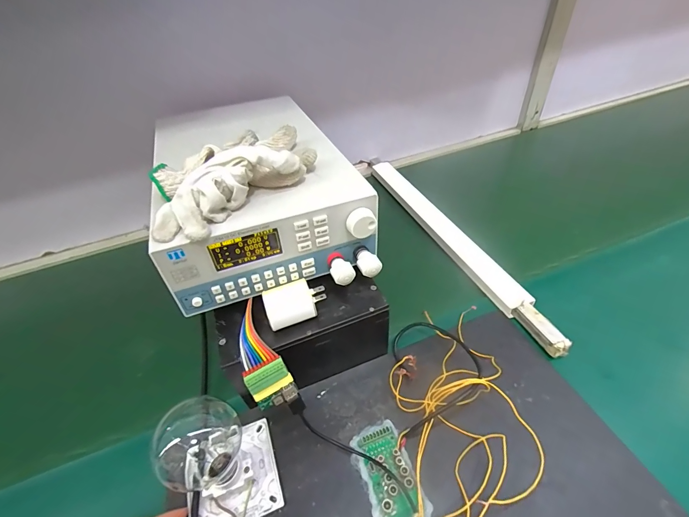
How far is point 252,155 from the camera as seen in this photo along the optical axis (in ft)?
0.998

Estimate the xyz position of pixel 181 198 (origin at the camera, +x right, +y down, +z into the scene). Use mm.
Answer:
(-144, -53, 299)

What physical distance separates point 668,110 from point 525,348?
1.164 metres

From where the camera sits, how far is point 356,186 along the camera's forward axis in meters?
0.350

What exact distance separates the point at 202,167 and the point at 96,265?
56.4cm

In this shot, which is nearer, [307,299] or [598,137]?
[307,299]

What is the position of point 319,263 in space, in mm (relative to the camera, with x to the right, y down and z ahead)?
(-27, 5, 362)

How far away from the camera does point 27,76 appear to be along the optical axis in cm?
36.9

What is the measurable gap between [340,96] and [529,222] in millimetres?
819

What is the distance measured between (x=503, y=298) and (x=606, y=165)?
1.008m

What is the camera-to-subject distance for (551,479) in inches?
13.06

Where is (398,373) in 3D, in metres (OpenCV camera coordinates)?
(0.061, 0.130, 0.385)

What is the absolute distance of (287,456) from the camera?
0.358 meters

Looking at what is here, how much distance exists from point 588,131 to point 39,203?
146.7 centimetres

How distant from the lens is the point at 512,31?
2.305 ft

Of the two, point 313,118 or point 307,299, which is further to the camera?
point 313,118

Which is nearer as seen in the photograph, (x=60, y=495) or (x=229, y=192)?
(x=229, y=192)

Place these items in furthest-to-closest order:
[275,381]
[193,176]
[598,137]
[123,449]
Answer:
[598,137] > [123,449] > [275,381] > [193,176]

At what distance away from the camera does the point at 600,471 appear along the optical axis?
12.99 inches

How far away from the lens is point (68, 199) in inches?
26.72

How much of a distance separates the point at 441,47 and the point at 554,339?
61.7 cm

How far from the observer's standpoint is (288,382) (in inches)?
13.49

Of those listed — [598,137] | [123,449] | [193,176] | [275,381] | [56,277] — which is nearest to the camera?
[193,176]
